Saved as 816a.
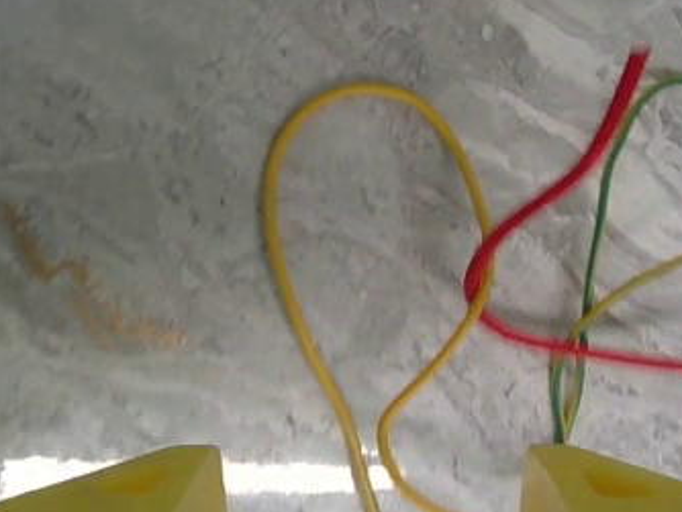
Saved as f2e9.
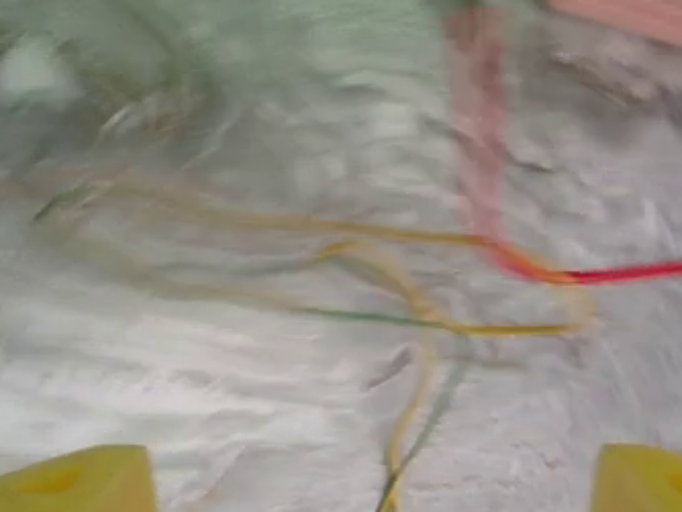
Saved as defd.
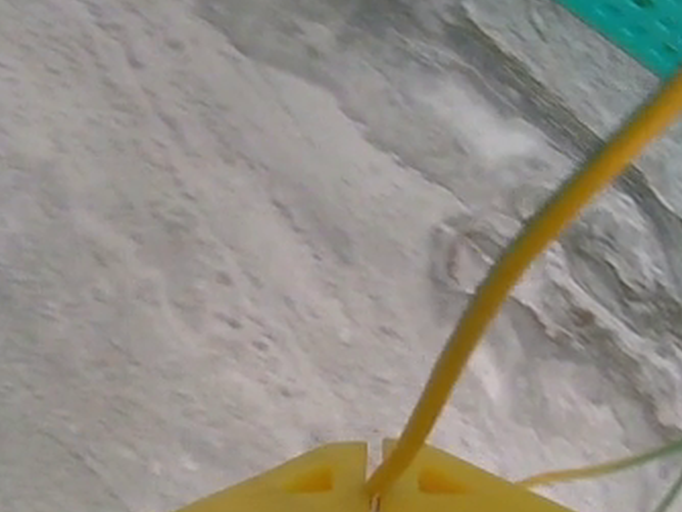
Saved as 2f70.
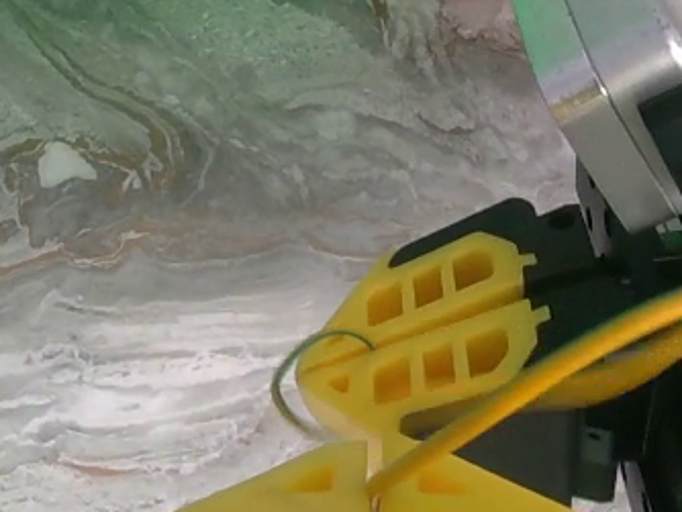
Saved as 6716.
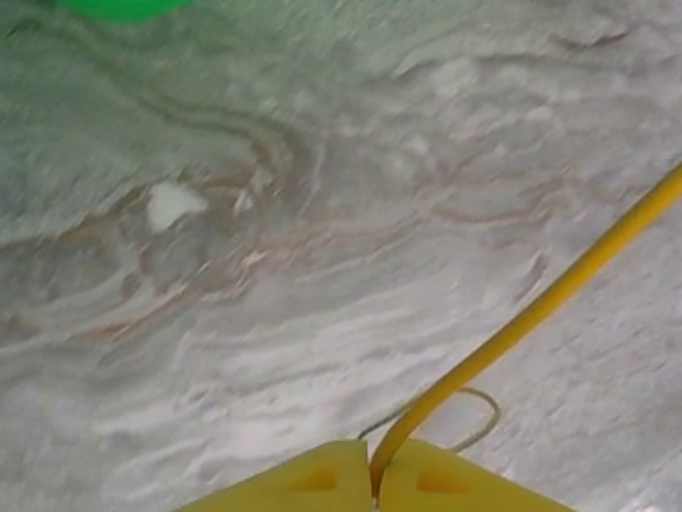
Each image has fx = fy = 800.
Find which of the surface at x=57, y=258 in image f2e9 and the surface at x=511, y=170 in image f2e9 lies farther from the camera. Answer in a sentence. Ranking the surface at x=57, y=258 in image f2e9 and the surface at x=511, y=170 in image f2e9 by depth, the farther comes out as the surface at x=511, y=170 in image f2e9.
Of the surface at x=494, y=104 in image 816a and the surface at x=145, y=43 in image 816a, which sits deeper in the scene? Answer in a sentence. Measured from the camera, the farther of the surface at x=494, y=104 in image 816a and the surface at x=145, y=43 in image 816a is the surface at x=494, y=104 in image 816a.
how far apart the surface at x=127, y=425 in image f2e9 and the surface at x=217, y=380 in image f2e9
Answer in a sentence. Measured point to point, the surface at x=127, y=425 in image f2e9 and the surface at x=217, y=380 in image f2e9 are 2.9cm apart.
